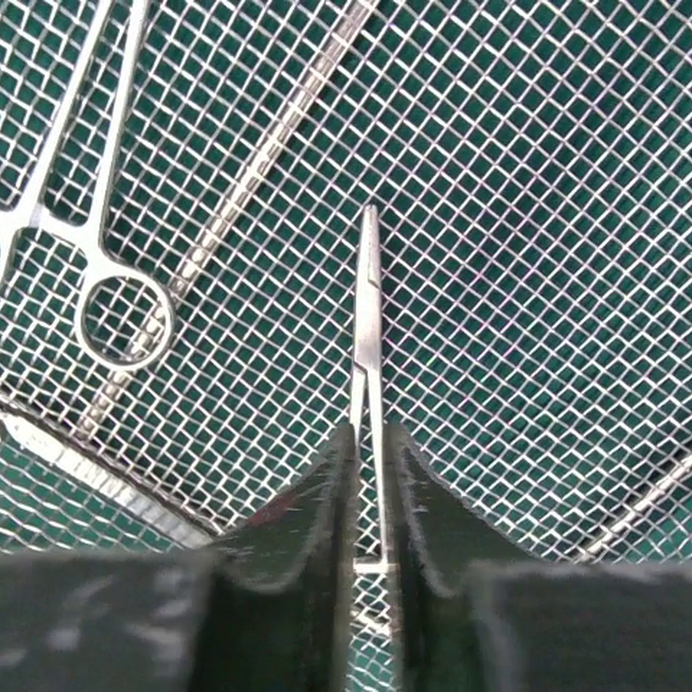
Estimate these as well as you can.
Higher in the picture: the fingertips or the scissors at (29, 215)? the scissors at (29, 215)
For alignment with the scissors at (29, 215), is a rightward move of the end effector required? no
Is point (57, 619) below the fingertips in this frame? yes
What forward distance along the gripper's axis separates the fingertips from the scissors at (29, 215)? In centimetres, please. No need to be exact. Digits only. 5
